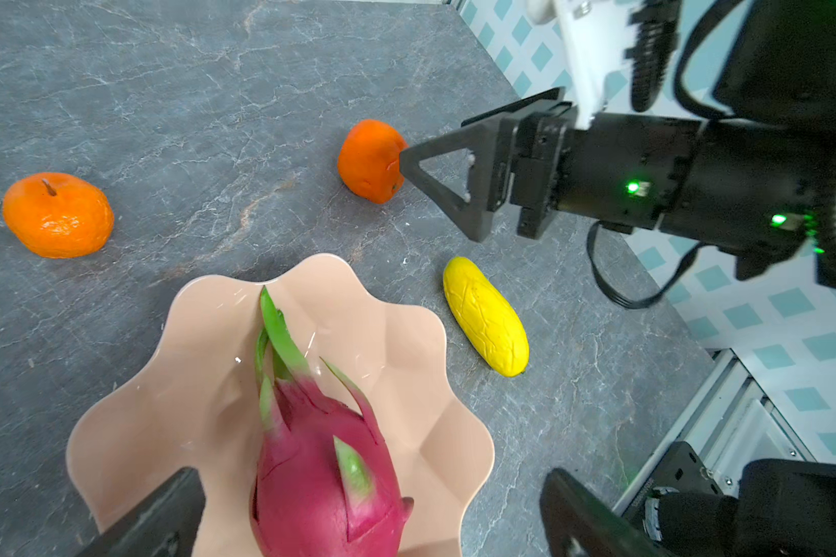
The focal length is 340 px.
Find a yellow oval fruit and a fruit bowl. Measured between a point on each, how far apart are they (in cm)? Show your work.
Yellow oval fruit: at (481, 308), depth ~ 32.8 cm
Fruit bowl: at (178, 418), depth ~ 22.2 cm
Offset across the image ~ 24.0 cm
Depth offset = 32.8 - 22.2 = 10.6 cm
Distance = sqrt(offset across the image**2 + depth offset**2) = sqrt(24.0**2 + 10.6**2) = 26.2 cm
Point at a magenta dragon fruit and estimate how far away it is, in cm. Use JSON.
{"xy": [331, 512], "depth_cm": 17.6}
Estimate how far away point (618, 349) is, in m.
0.427
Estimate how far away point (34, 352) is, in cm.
23.8
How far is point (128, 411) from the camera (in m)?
0.195
